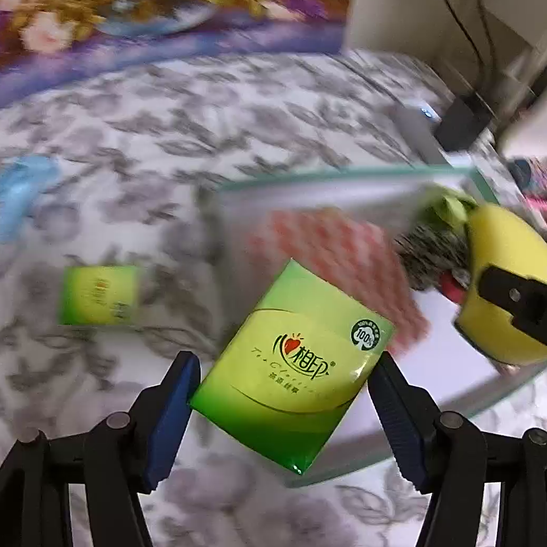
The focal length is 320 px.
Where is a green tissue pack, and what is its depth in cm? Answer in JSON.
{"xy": [299, 332], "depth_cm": 10.3}
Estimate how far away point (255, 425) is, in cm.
9.6
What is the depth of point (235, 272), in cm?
25.1
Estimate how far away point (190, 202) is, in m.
0.276
